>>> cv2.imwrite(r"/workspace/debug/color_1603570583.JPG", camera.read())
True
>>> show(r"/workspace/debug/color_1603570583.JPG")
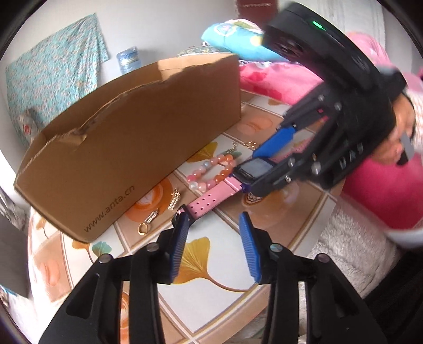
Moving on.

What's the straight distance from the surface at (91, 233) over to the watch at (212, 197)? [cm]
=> Around 14.4 cm
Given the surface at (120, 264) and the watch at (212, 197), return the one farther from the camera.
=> The watch at (212, 197)
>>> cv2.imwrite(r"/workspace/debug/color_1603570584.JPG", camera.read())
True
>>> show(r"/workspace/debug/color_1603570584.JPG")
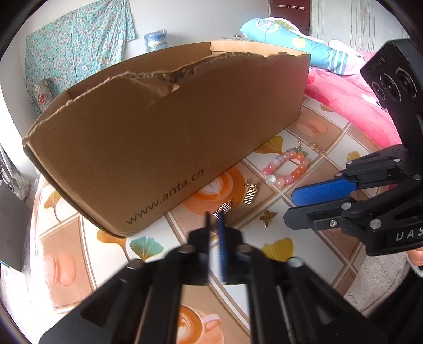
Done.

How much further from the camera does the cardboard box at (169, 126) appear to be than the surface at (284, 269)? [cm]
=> Around 2.7 cm
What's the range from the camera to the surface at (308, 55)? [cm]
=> Around 14.3 cm
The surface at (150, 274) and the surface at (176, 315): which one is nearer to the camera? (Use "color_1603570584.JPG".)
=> The surface at (176, 315)
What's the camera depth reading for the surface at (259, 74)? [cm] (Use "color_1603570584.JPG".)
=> Around 10.9 cm
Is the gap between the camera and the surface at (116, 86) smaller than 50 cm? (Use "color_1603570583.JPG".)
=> Yes
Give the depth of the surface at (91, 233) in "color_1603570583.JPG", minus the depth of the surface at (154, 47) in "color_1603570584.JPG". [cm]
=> -108.3 cm
